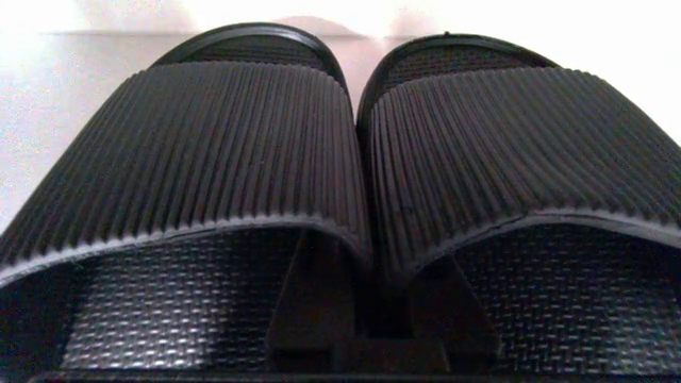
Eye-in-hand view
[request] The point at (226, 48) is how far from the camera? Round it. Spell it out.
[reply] thirteen centimetres
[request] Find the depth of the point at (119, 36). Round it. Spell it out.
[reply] twenty-four centimetres
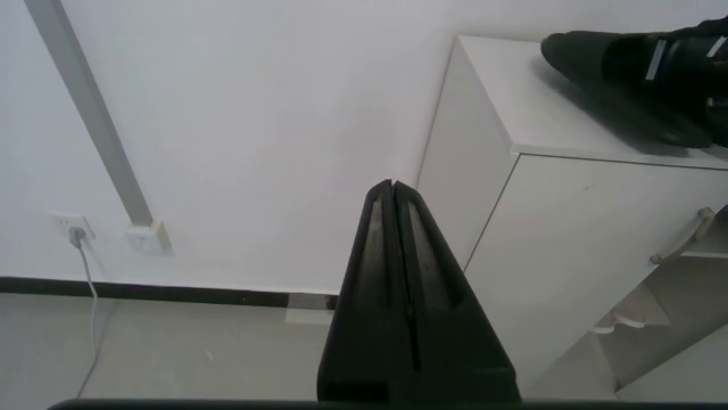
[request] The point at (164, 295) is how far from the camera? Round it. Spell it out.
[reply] one hundred eleven centimetres
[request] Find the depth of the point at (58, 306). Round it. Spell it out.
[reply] one hundred nine centimetres
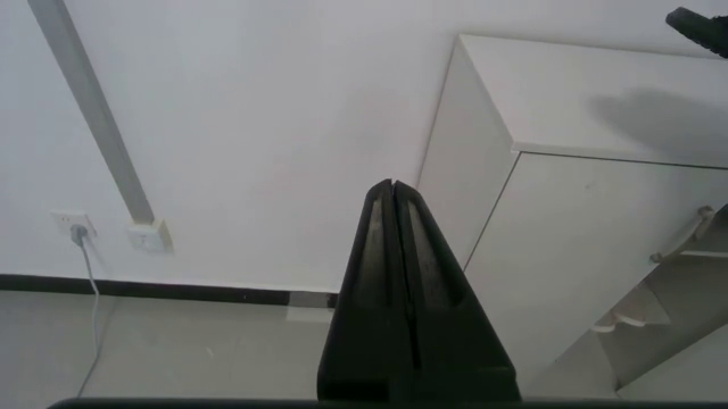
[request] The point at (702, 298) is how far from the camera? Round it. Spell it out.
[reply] seventy-four centimetres
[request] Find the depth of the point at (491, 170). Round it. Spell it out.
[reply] forty-three centimetres
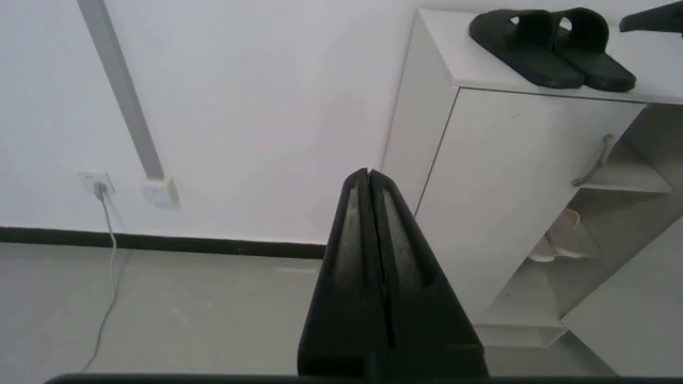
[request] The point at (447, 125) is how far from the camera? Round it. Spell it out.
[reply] fifty-one centimetres
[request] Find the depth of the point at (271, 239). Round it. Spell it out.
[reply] one hundred twenty centimetres
